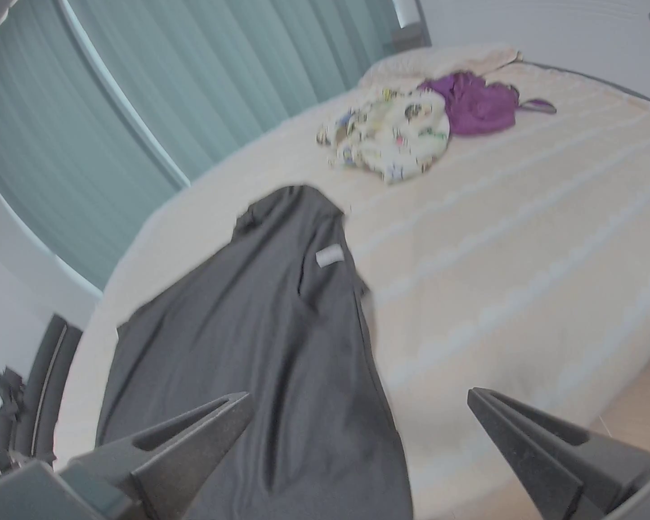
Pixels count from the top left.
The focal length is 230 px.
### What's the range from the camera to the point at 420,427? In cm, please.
Around 13 centimetres.

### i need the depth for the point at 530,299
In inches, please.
6 inches, roughly.

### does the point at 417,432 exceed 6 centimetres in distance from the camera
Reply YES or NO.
YES.

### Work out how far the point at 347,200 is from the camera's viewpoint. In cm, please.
Somewhere near 36 centimetres.

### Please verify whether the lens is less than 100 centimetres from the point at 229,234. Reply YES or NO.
YES.

